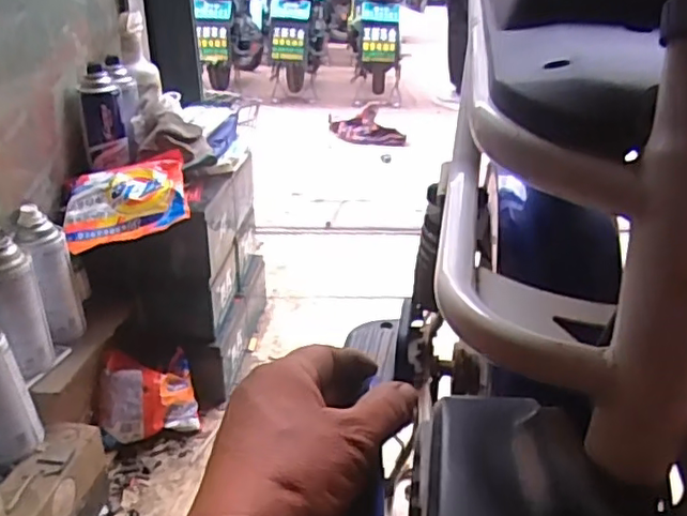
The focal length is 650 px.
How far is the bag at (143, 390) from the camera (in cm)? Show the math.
Opposite edges: (98, 404), (197, 404)
Actual size ≈ 13.4 cm
Size in pixels = 197 - 98 = 99 px
Depth = focal length × actual size / size in pixels = 650 × 13.4 / 99 = 88.0 cm
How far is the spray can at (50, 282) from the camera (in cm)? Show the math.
Opposite edges: (26, 204), (78, 339)
Actual size ≈ 16.9 cm
Size in pixels = √((78 - 26)² + (339 - 204)²) = 145 px
Depth = focal length × actual size / size in pixels = 650 × 16.9 / 145 = 75.8 cm
